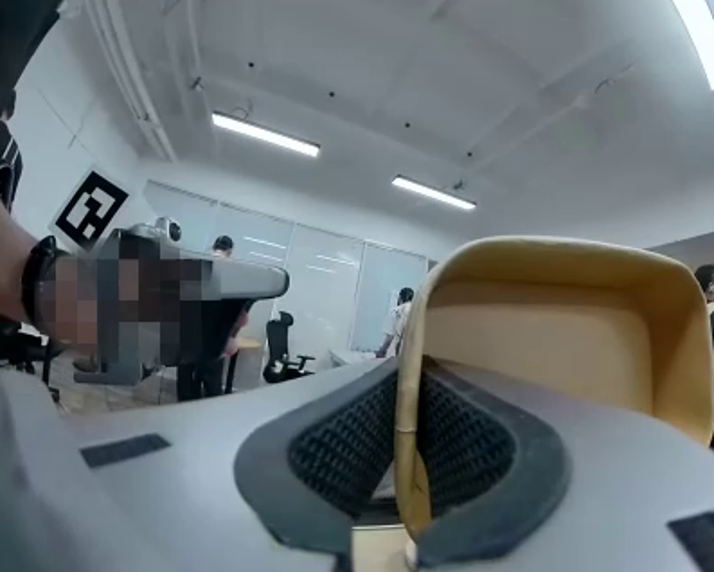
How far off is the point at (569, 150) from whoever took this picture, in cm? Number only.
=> 267
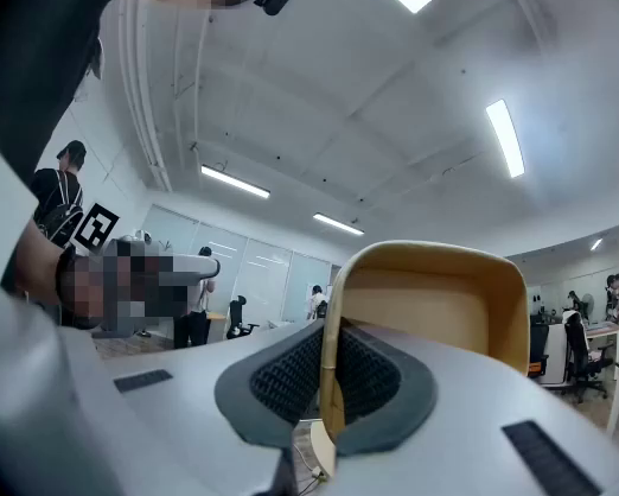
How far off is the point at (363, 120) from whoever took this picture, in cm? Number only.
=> 229
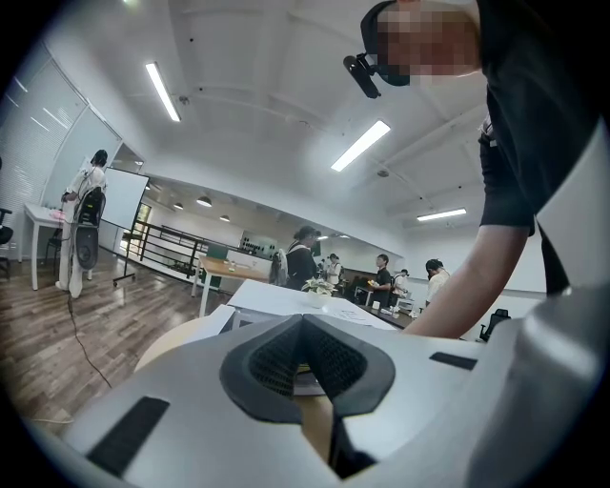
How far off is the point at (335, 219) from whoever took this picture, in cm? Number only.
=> 380
